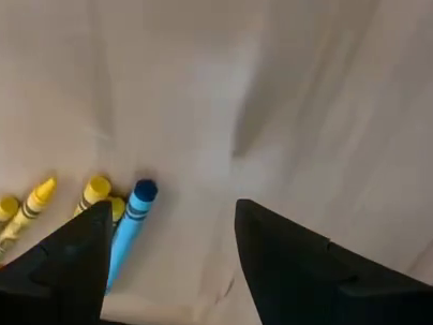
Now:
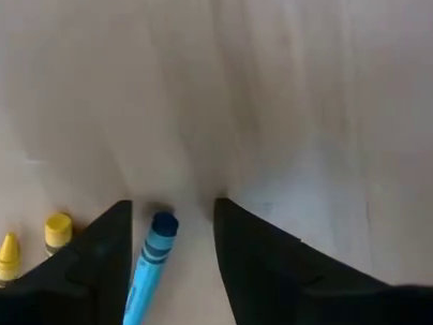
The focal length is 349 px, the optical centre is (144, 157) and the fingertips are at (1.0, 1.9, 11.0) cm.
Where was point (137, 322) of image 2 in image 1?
[121, 259]
